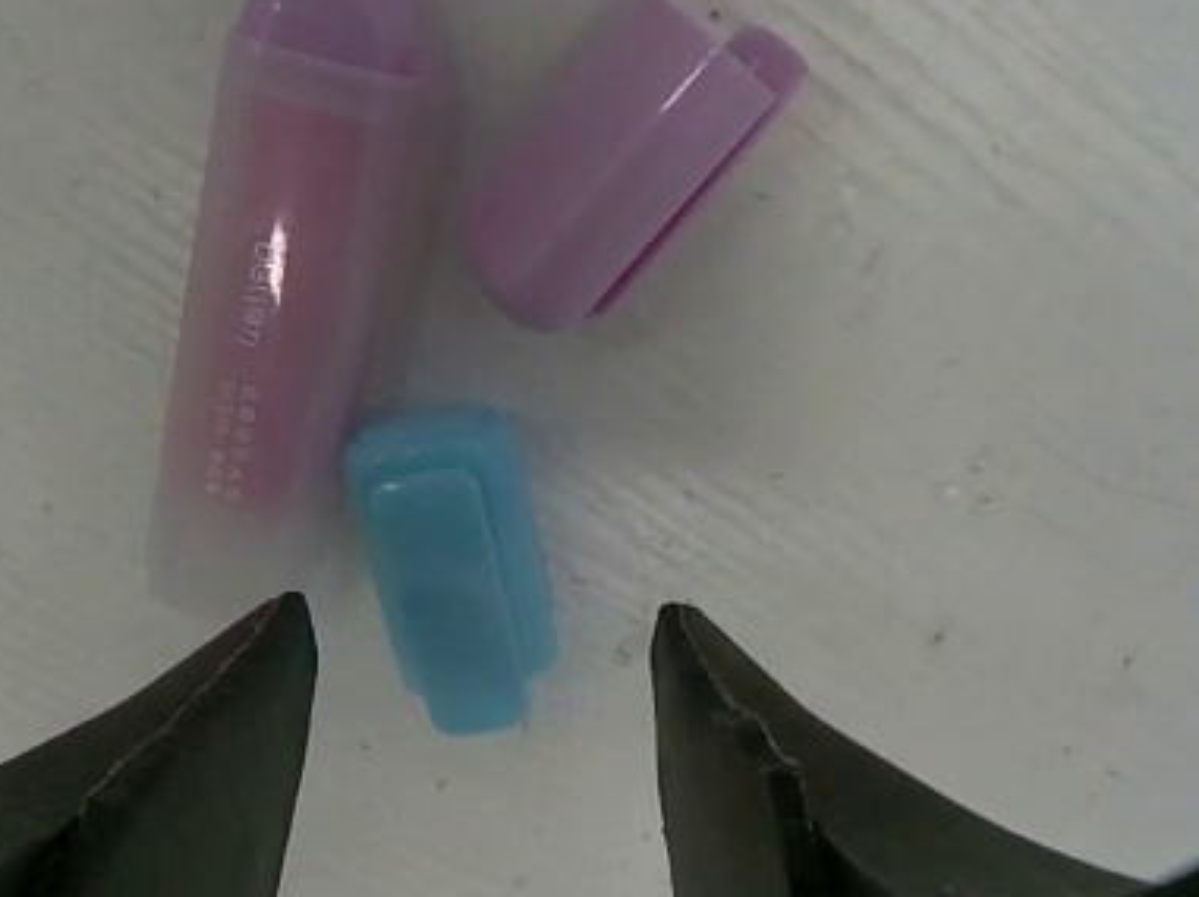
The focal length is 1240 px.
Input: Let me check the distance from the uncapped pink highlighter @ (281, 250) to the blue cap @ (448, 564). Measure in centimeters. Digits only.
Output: 4.7
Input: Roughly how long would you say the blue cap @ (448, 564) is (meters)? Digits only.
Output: 0.047
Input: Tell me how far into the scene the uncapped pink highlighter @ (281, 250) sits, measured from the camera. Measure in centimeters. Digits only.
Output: 15.1
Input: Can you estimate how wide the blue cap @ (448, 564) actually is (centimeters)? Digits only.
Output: 2.4
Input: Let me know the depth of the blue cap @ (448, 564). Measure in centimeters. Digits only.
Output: 16.7
